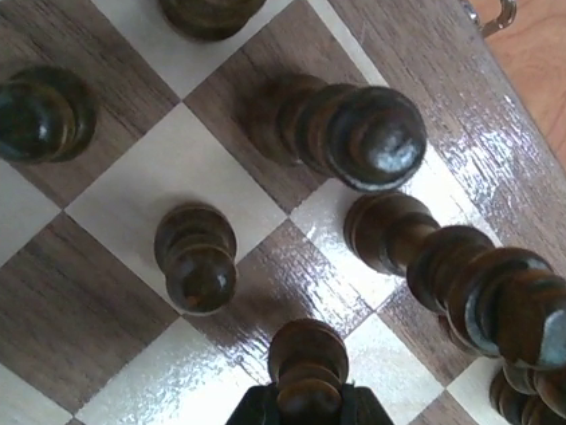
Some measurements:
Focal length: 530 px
> Does pixel 475,246 sit beyond the 4 cm mark from the camera? Return a boolean.
True
> Pixel 558,19 is how far from the camera in centimeters? Just the number.
13.7
> What distance is pixel 492,318 from the camera at in centimeters? Just the number.
6.8
> In the actual world, pixel 492,318 is how far from pixel 507,173 in centimeters? Just the number.
5.9
> please estimate depth for pixel 507,173
[centimeters] Just the number.
11.7
> In this picture, how far from the camera is pixel 43,52 in centimeters? Just the number.
9.1
